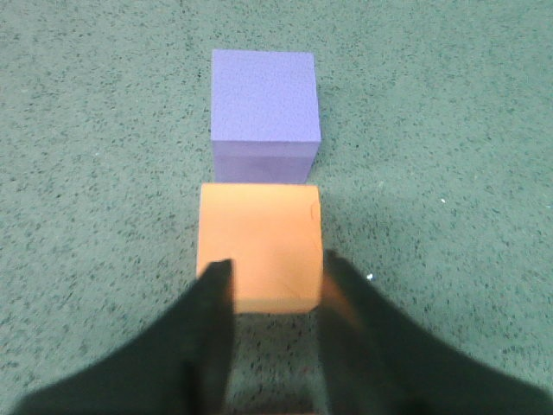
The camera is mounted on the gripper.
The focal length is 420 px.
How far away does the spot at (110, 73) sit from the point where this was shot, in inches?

12.3 in

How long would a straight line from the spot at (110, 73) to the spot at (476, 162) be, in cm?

27.4 cm

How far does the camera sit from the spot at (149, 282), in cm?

25.7 cm

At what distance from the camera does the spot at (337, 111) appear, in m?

0.317 m

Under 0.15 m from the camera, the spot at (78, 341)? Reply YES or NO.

NO

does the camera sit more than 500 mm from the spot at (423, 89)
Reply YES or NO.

NO

